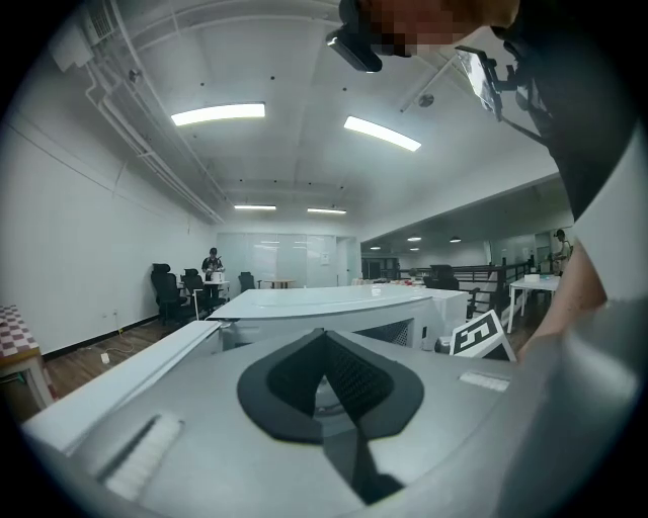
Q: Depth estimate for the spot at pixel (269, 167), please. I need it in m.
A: 3.939 metres
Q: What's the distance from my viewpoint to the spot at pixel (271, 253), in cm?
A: 574.0 centimetres
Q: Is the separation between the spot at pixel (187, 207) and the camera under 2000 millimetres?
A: No
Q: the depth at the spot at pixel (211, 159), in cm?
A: 314.0 centimetres
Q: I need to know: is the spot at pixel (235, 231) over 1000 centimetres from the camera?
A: No
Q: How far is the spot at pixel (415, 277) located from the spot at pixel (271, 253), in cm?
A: 490.2 centimetres
